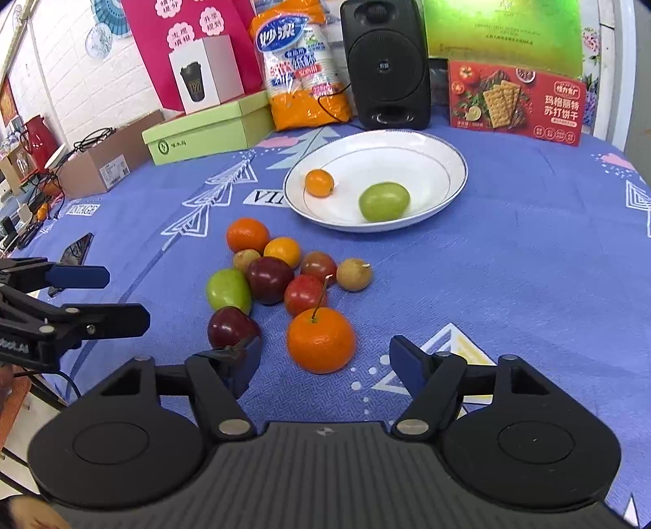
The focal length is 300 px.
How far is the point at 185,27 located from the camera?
45.3cm

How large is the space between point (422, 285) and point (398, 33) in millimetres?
362

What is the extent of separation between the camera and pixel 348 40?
14.28 inches

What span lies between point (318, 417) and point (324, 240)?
0.540ft

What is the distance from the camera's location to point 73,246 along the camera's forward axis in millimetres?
398

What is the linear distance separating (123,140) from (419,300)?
2.430 ft

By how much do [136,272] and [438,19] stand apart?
0.55 m

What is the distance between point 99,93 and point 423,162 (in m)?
0.99

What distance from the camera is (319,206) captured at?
0.32 meters

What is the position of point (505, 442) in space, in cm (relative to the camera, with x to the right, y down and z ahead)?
(3.5, 3.4, 4.4)

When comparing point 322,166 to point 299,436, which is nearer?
point 299,436

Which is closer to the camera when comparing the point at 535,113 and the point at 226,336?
the point at 226,336

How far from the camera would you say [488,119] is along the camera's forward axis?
1.207 ft

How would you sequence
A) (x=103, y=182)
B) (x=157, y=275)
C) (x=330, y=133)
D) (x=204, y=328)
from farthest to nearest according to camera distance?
(x=103, y=182), (x=330, y=133), (x=157, y=275), (x=204, y=328)

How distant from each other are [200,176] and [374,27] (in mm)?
358

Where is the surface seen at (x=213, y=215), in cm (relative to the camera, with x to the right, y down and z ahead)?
(-13.8, -6.1, 35.3)

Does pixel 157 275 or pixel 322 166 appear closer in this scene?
pixel 157 275

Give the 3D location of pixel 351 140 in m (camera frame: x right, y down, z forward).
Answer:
(0.034, -0.165, 0.381)

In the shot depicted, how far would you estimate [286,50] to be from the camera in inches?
16.77

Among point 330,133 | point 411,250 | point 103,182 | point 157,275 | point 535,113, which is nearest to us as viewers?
point 411,250

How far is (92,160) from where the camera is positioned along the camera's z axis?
0.51m

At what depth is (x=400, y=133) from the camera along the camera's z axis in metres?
0.36

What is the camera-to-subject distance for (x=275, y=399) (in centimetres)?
16.7
